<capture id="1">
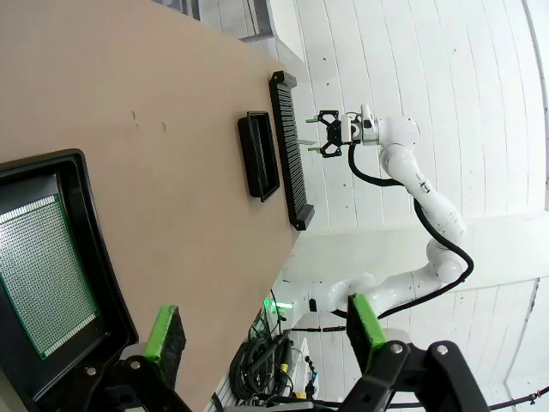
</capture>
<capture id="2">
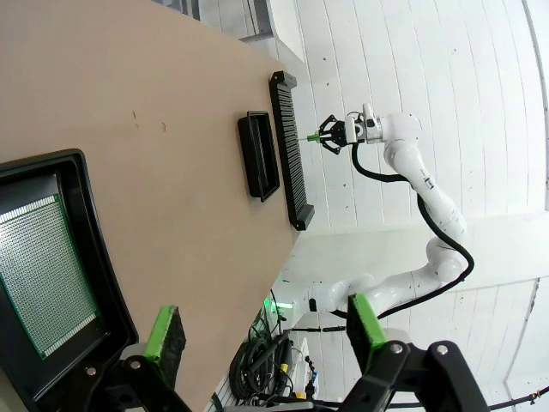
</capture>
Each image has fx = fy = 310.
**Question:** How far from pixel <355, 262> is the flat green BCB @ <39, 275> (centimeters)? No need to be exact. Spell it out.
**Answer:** Two hundred ten centimetres.

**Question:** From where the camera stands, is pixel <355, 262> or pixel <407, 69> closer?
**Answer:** Pixel <407, 69>.

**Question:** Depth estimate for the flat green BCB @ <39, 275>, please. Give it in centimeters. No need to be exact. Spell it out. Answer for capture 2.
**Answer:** Twenty centimetres.

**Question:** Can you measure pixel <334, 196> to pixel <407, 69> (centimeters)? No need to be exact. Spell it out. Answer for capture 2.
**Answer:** One hundred centimetres.

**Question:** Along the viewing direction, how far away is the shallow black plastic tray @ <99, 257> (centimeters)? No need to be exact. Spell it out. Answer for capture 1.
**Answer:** Twenty-four centimetres.

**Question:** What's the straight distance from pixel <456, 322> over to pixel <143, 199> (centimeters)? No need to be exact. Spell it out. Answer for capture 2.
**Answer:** Two hundred fifty-six centimetres.

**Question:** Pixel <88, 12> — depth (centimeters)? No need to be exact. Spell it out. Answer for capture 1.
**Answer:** Twenty-four centimetres.

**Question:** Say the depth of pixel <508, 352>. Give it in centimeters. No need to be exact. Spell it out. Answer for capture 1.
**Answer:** Two hundred two centimetres.

